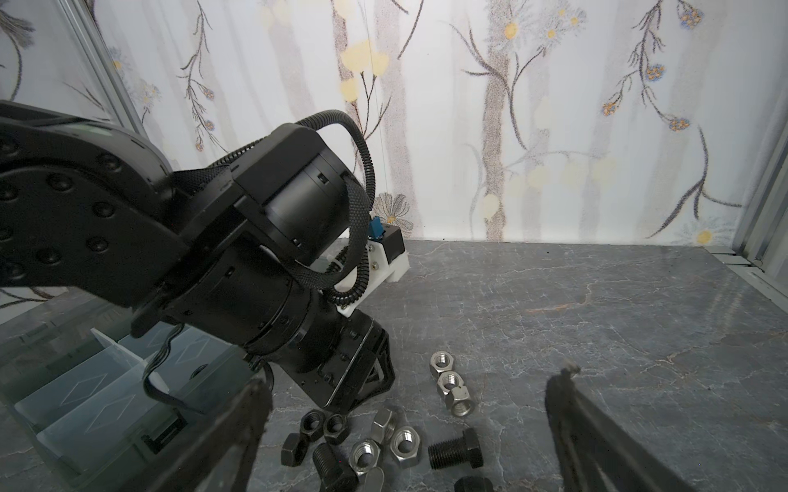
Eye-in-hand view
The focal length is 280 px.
The side-to-side move that centers the gripper on the black bolt located at (456, 453) is 0.042 m right.
